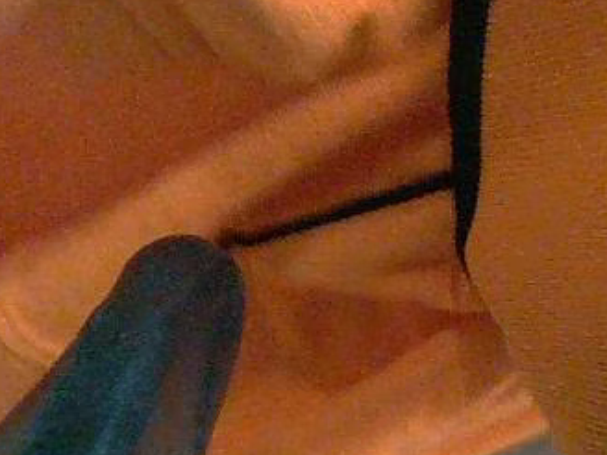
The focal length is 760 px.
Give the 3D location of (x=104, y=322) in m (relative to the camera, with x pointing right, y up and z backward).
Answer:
(-0.020, -0.010, -0.077)

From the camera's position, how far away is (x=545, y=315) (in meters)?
0.087

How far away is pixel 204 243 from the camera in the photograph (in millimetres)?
97

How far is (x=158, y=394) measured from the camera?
67 millimetres

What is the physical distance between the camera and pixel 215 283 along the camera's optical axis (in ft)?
0.300

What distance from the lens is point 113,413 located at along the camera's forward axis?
6.4 cm

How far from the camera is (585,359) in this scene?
8.0cm

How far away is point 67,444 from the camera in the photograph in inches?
2.42

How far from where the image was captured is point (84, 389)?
6.6 cm

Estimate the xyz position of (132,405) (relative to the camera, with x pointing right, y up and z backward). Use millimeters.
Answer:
(-15, -15, -65)

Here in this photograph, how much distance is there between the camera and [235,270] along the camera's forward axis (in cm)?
9.8

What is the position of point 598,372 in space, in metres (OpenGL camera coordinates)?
(0.032, -0.016, -0.079)
